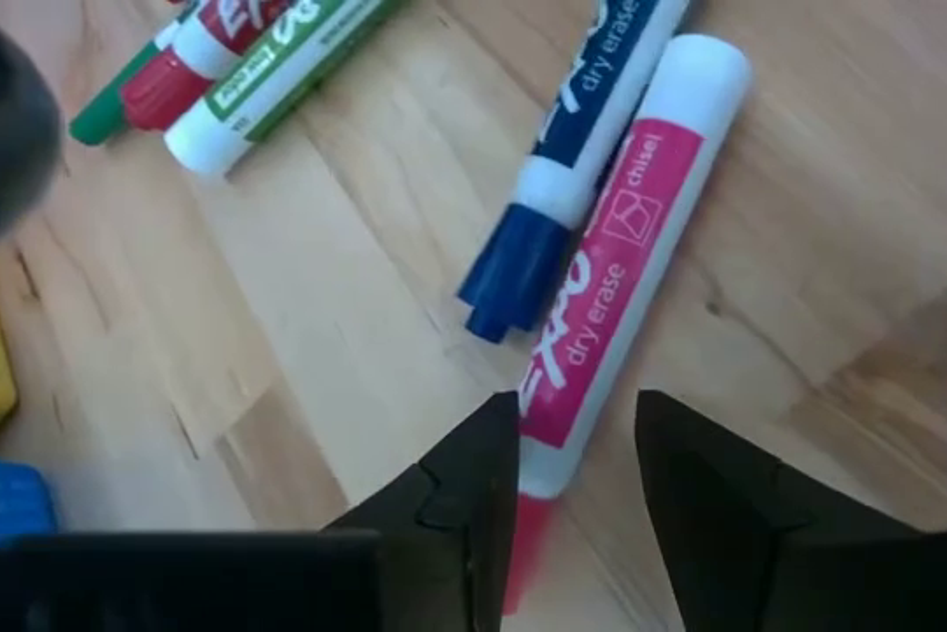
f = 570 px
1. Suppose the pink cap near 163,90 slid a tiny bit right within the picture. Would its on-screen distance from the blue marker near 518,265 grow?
No
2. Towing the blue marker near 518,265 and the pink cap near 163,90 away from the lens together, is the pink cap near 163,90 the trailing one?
No
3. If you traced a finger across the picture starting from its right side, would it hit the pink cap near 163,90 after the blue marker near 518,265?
Yes
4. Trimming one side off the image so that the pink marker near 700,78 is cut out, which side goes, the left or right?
Right
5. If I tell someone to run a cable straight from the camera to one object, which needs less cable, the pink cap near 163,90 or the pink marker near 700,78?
The pink marker
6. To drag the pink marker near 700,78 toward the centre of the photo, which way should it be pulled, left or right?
Left
